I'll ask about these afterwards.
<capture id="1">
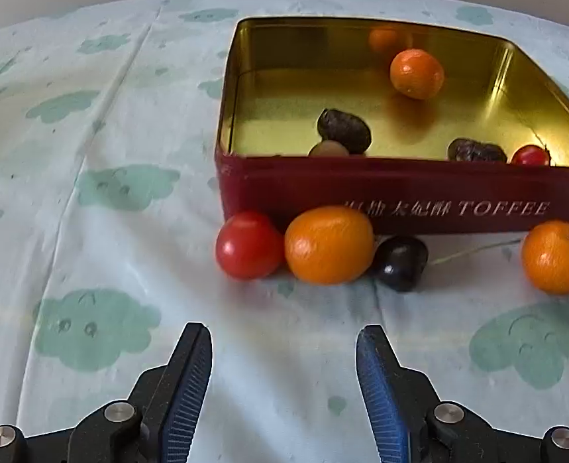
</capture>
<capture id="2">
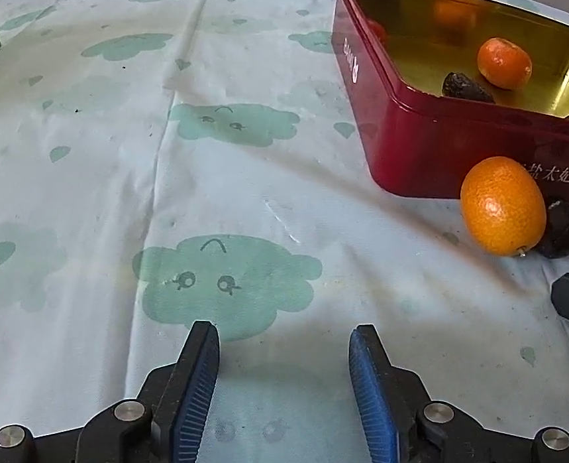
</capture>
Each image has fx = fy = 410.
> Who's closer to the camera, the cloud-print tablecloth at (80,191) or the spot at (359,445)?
spot at (359,445)
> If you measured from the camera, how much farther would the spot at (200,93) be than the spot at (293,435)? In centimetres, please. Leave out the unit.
10.9
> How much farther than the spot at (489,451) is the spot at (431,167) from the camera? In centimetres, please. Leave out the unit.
10.0
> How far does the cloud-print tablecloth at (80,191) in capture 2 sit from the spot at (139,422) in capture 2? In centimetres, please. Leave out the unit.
12.8
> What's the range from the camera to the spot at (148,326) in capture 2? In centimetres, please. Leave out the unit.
13.0
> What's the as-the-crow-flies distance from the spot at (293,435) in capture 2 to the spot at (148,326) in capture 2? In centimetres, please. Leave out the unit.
6.0
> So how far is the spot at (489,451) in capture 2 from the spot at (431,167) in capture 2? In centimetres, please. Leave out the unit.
12.5
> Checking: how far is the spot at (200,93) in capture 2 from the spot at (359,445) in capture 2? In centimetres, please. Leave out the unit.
19.4
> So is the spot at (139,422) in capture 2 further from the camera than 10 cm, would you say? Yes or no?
no
